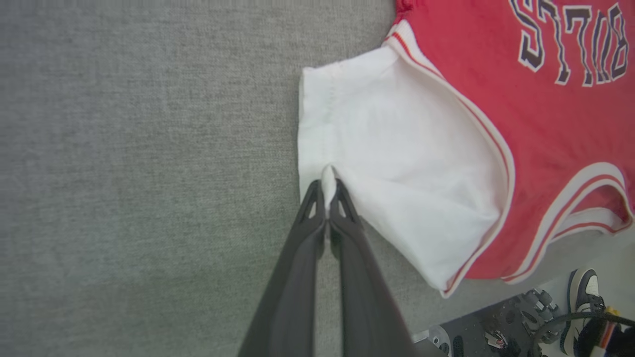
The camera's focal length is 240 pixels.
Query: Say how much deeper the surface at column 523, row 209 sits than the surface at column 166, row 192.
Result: 5.5 centimetres.
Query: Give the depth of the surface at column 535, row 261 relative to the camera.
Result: 15.5 centimetres.
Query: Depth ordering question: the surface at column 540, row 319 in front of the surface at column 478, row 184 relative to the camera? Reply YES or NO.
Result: NO.
